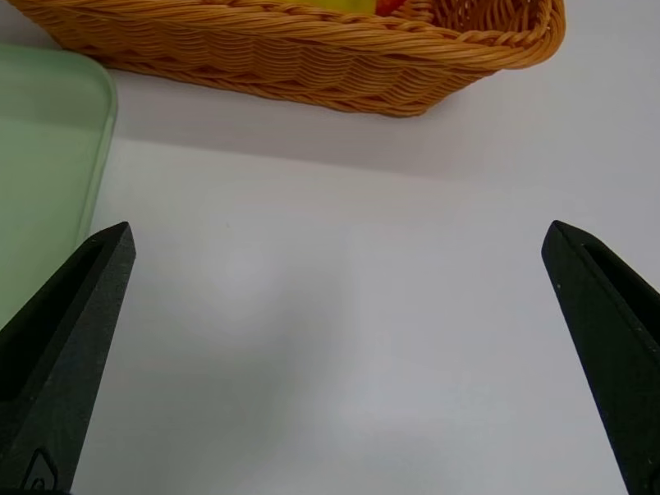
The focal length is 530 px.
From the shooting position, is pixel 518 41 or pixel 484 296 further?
pixel 484 296

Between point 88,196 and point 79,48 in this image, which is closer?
point 88,196

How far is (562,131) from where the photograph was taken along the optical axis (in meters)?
0.35

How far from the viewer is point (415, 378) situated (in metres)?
0.26

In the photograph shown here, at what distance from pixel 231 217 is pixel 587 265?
0.675 ft

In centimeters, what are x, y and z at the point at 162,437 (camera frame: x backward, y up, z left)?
(-22.8, -8.4, 7.4)

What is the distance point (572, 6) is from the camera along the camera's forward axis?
41.2 centimetres

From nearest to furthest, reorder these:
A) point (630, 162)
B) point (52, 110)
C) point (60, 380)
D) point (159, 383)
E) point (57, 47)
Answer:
point (60, 380)
point (159, 383)
point (52, 110)
point (57, 47)
point (630, 162)

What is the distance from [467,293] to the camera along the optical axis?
11.36 inches

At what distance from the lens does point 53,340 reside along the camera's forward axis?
3.12 inches

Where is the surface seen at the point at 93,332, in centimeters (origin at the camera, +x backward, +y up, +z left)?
(-9.2, -1.5, 4.2)

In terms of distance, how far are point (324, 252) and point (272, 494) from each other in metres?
0.12

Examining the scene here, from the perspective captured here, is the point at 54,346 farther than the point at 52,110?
No

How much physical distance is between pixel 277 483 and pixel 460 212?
0.18 m

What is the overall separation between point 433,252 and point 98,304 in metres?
0.23

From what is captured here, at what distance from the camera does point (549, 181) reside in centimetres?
33.3

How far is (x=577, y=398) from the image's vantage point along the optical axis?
0.27m

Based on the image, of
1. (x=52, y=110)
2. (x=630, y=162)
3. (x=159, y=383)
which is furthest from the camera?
(x=630, y=162)

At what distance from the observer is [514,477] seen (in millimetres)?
251

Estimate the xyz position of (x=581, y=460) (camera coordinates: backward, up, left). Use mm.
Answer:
(-260, -102, -120)

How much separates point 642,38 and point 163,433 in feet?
1.39

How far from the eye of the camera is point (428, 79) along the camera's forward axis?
0.27 m

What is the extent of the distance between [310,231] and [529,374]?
134mm
